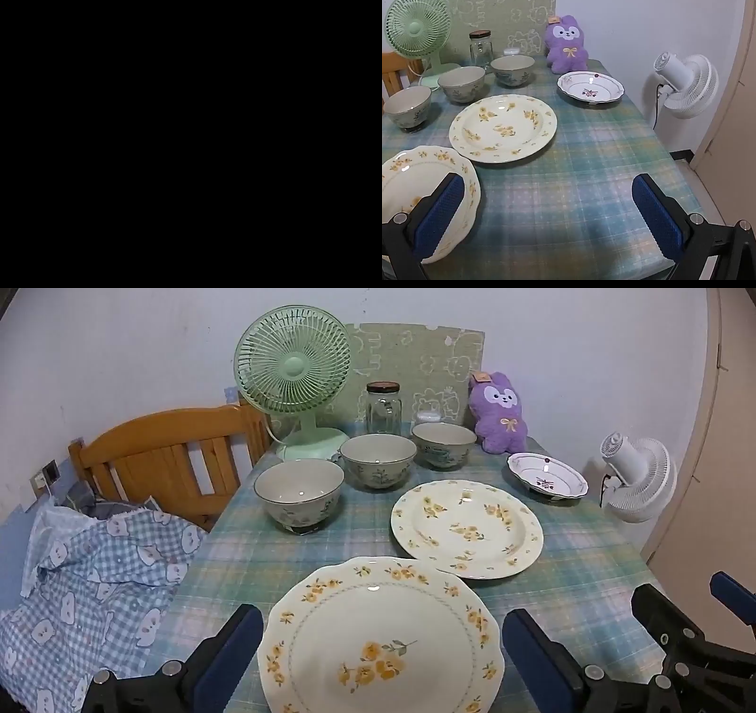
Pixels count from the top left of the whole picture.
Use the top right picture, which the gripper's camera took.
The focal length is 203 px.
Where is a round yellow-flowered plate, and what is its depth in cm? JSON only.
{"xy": [502, 128], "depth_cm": 40.3}
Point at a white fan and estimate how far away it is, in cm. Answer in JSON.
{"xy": [685, 86], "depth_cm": 64.9}
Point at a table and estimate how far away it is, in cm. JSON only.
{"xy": [582, 171], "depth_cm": 32.3}
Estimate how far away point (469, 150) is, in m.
0.311
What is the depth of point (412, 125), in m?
0.374
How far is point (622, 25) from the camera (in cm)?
71.1
